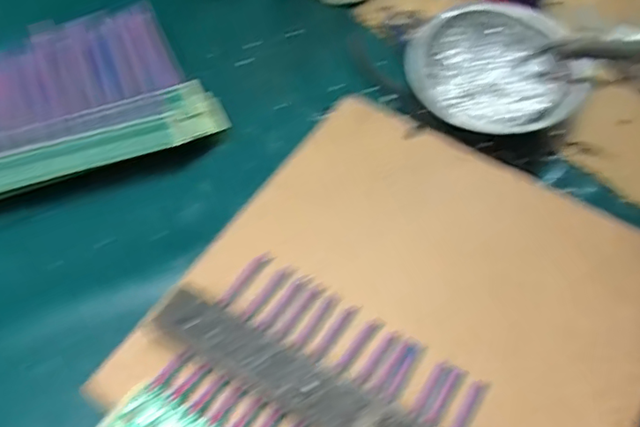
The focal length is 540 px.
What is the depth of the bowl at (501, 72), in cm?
42.8
